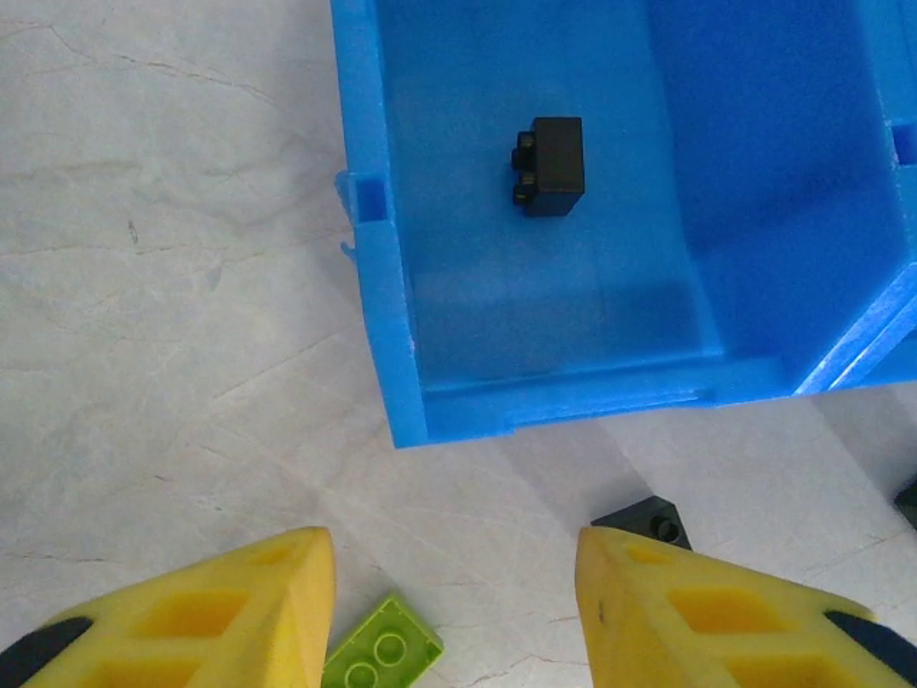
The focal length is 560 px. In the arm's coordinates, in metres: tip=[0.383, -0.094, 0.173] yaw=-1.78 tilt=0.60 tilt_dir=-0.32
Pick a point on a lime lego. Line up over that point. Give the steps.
Lime lego: pixel (380, 652)
Going straight down, the gripper lands at: (428, 476)
Error right in the image ≈ -0.020 m
Error up in the image ≈ -0.069 m
Image right, in the arm's axes = (cos(yaw), sin(yaw)) = (cos(-1.78), sin(-1.78)) = (-0.208, -0.978)
Image up, in the arm's axes = (-sin(yaw), cos(yaw)) = (0.978, -0.208)
Move = error right × image right + error up × image up = -0.020 × (-0.208, -0.978) + (-0.069) × (0.978, -0.208) = (-0.063, 0.034) m
Target = tip + move = (0.383, -0.094) + (-0.063, 0.034) = (0.320, -0.060) m
Length of the move = √((-0.063)² + 0.034²) = 0.072 m
Lined up before the move (within 0.02 m)? 0.072 ≥ 0.02, so no
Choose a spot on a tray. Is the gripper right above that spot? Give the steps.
Tray: pixel (376, 273)
Going straight down, the gripper lands at: (428, 476)
Error right in the image ≈ -0.016 m
Error up in the image ≈ 0.059 m
Image right, in the arm's axes = (cos(yaw), sin(yaw)) = (cos(-1.78), sin(-1.78)) = (-0.208, -0.978)
Image up, in the arm's axes = (-sin(yaw), cos(yaw)) = (0.978, -0.208)
Move = error right × image right + error up × image up = -0.016 × (-0.208, -0.978) + 0.059 × (0.978, -0.208) = (0.061, 0.003) m
Target = tip + move = (0.383, -0.094) + (0.061, 0.003) = (0.444, -0.091) m
Length of the move = √(0.061² + 0.003²) = 0.061 m
Lined up (within 0.02 m)? 0.061 ≥ 0.02, so no
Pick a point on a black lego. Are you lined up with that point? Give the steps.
Black lego: pixel (552, 165)
Going straight down, the gripper lands at: (428, 476)
Error right in the image ≈ 0.048 m
Error up in the image ≈ 0.124 m
Image right, in the arm's axes = (cos(yaw), sin(yaw)) = (cos(-1.78), sin(-1.78)) = (-0.208, -0.978)
Image up, in the arm's axes = (-sin(yaw), cos(yaw)) = (0.978, -0.208)
Move = error right × image right + error up × image up = 0.048 × (-0.208, -0.978) + 0.124 × (0.978, -0.208) = (0.111, -0.073) m
Target = tip + move = (0.383, -0.094) + (0.111, -0.073) = (0.494, -0.167) m
Length of the move = √(0.111² + (-0.073)²) = 0.133 m
Lined up (within 0.02 m)? 0.133 ≥ 0.02, so no
